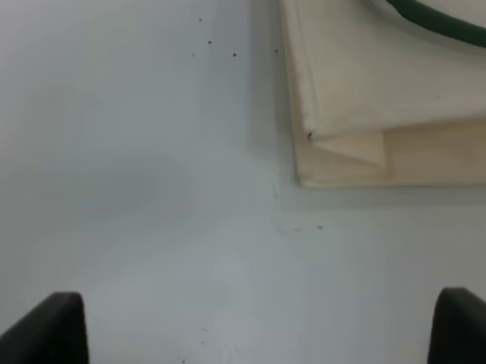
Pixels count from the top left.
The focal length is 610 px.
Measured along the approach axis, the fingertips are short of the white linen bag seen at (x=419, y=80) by 0.250 m.
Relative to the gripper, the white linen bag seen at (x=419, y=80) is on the right.
